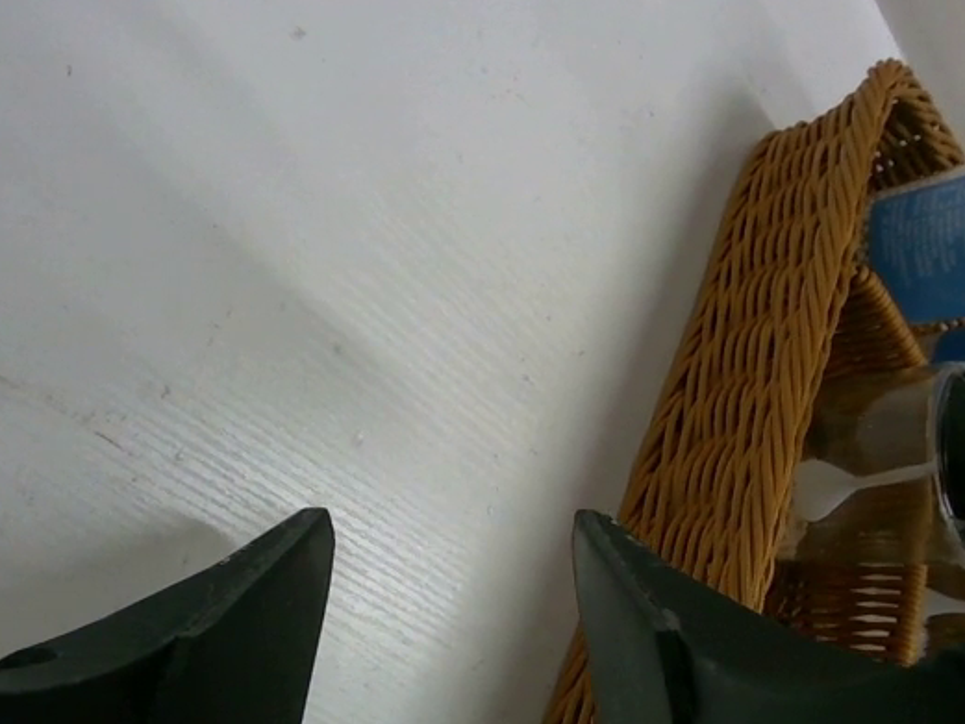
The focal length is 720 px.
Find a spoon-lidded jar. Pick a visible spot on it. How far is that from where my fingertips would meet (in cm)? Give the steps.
Where the fingertips would meet: pixel (450, 526), depth ≈ 14.9 cm
Spoon-lidded jar: pixel (934, 463), depth ≈ 20.3 cm
Ahead = object depth − fingertip depth = 20.3 − 14.9 = 5.4 cm
Right of the fingertips ≈ 13.6 cm
Down from the fingertips ≈ -1.1 cm
Total distance = √(ahead² + right² + down²) = √(5.4² + 13.6² + (-1.1)²) = 14.7 cm
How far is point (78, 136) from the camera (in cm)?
15.9
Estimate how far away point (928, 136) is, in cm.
31.7
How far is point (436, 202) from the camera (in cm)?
21.8
